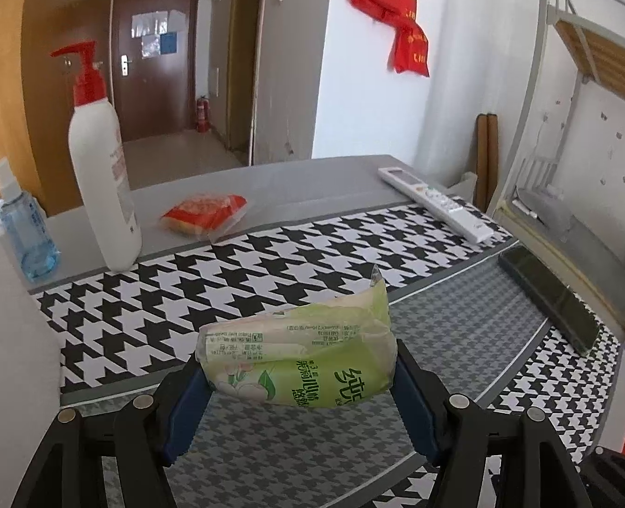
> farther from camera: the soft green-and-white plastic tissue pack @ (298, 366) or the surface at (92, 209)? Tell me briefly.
The surface at (92, 209).
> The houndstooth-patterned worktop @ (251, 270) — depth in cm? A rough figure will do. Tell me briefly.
Maybe 24 cm.
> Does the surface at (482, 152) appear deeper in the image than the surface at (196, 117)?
no
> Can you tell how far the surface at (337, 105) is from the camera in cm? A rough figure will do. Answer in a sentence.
The surface at (337, 105) sits about 121 cm away.
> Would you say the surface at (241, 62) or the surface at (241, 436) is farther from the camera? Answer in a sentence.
The surface at (241, 62), it's more distant.
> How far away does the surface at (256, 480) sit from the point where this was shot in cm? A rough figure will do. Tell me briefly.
Approximately 11 cm.
